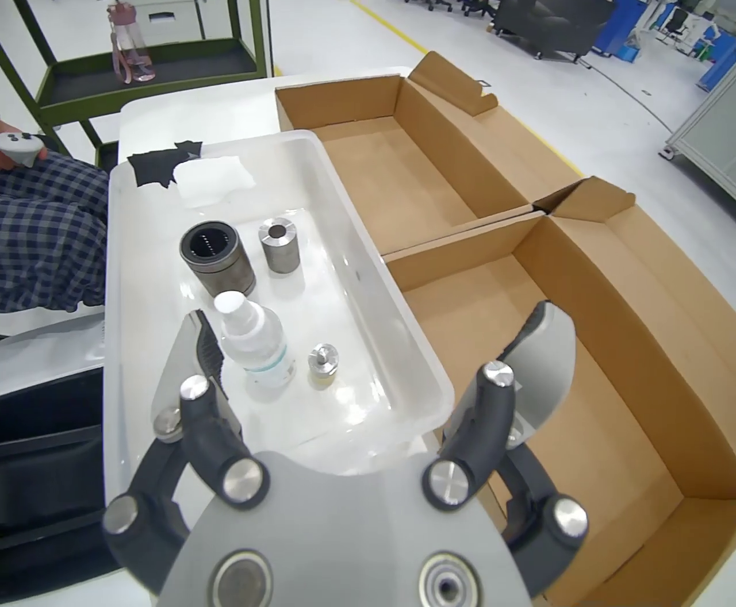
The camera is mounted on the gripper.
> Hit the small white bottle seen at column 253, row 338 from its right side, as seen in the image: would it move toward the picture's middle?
No
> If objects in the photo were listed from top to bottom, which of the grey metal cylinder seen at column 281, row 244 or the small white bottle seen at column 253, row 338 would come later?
The small white bottle
